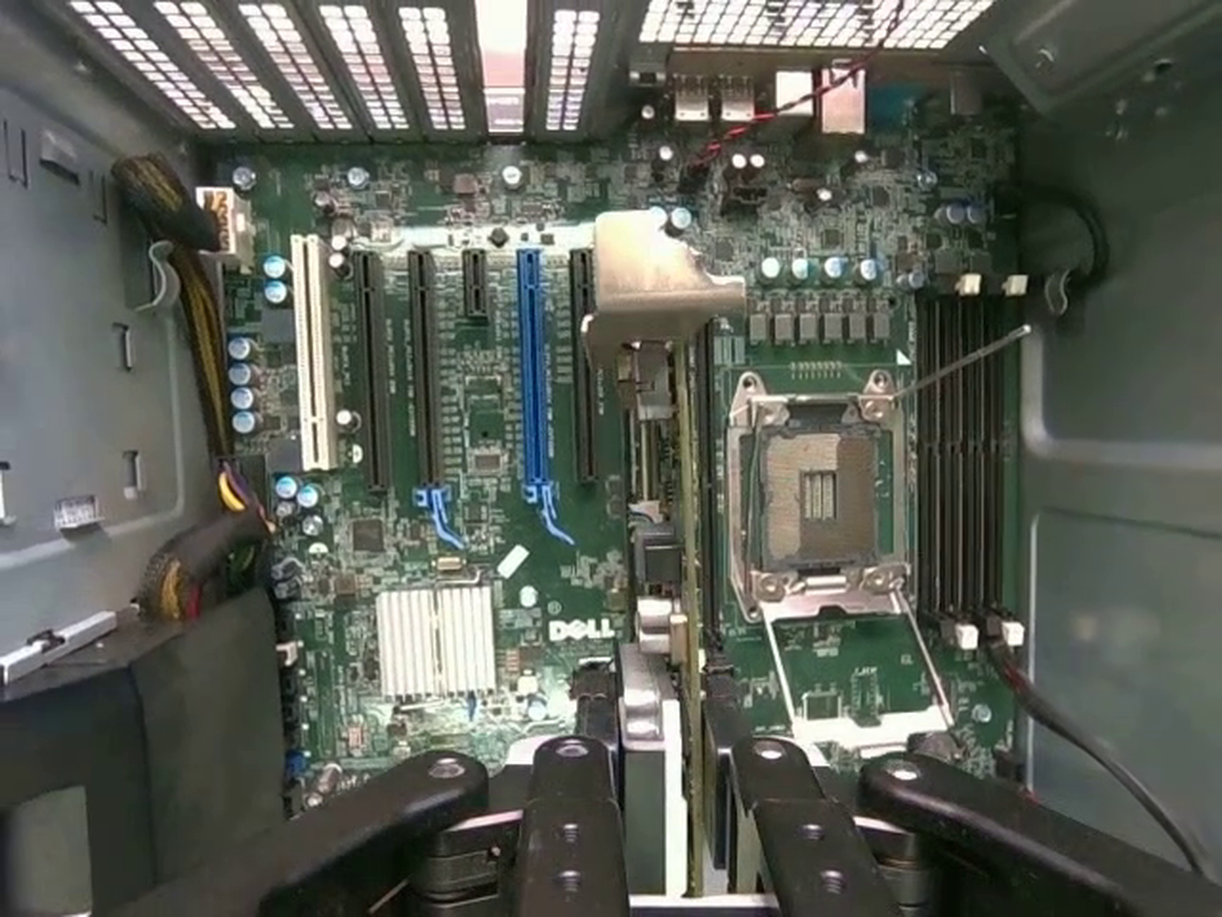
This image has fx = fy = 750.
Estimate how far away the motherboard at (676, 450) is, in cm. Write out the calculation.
Actual size ≈ 26.5 cm
Endpoints: (264, 472), (929, 438)
Apparent size = √((929 − 264)² + (472 − 438)²) = 666 px
Depth = focal length × actual size / apparent size = 750 × 26.5 / 666 = 29.8 cm
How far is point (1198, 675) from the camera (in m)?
0.241
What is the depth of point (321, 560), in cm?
29.0
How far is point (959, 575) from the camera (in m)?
0.319
